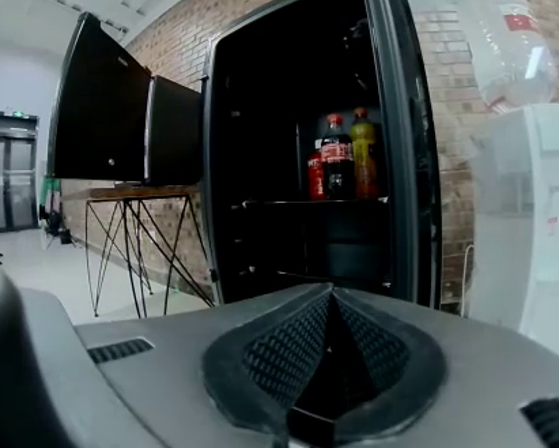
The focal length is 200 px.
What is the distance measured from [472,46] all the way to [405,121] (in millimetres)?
672

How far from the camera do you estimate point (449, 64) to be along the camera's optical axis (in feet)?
1.659

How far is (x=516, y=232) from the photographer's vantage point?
1.024ft

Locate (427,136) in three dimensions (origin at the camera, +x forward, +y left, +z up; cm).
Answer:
(13.6, -12.7, 7.4)

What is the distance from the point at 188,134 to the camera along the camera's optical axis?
2.988 ft

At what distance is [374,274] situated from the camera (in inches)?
21.82

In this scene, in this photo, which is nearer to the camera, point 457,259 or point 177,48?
point 457,259

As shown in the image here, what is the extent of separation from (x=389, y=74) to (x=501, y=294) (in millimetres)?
715

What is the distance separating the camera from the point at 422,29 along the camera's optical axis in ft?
1.702

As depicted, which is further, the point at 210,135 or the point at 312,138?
the point at 312,138

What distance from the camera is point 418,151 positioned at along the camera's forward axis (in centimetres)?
13.6

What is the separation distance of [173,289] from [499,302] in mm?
1828

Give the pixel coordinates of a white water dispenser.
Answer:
(544, 210)

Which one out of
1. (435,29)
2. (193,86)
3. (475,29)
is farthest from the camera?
(193,86)

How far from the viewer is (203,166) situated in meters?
0.392

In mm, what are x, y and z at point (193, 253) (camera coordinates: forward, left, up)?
(1380, 558, -200)

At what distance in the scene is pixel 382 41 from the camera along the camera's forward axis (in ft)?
0.411

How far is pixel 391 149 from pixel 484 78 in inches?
24.89
